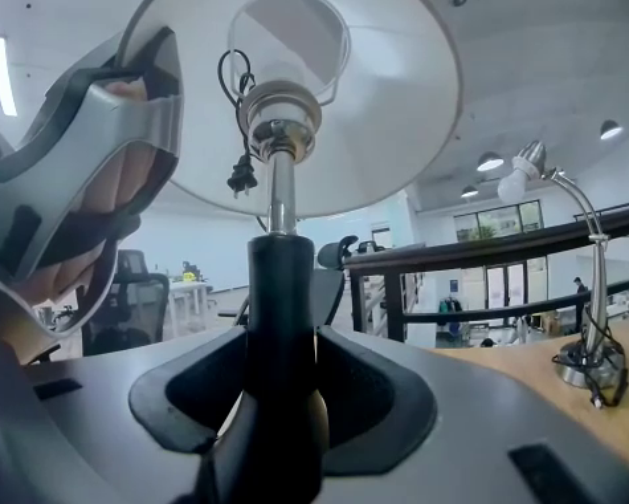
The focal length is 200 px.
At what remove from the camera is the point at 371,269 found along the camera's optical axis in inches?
30.47

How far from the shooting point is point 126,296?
0.744 metres

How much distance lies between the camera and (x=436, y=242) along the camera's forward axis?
6381mm

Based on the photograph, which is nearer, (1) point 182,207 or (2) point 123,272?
(2) point 123,272

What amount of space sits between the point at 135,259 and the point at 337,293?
3.307ft

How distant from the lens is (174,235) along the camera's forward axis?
4.771m

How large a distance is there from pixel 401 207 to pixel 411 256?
16.333ft

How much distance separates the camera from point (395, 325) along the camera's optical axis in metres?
0.747

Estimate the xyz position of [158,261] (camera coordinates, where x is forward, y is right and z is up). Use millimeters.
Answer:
(4374, -4124, -360)

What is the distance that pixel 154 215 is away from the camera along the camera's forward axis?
4392mm

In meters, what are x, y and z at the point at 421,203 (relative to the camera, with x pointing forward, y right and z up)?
(6.278, 3.585, 1.518)

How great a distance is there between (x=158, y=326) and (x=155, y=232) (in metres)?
5.066

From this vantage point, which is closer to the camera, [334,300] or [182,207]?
[334,300]

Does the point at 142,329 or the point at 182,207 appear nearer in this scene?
the point at 142,329

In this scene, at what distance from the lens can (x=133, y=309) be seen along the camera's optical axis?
2.480 ft

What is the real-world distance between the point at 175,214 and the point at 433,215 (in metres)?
8.241

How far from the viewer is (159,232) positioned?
14.646ft
